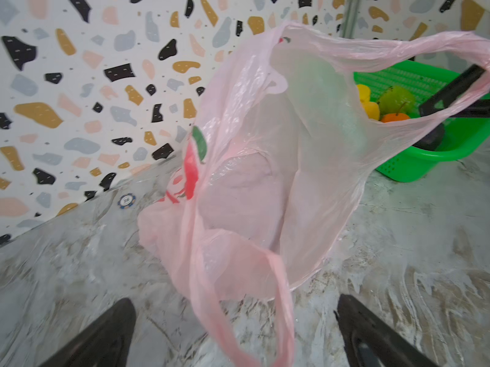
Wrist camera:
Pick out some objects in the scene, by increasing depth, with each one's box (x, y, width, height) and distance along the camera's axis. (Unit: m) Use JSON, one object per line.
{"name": "orange fruit", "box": [381, 113, 29, 10], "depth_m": 0.443}
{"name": "green fruit", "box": [377, 86, 38, 29], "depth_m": 0.454}
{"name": "yellow fruit", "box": [356, 84, 15, 18], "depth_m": 0.485}

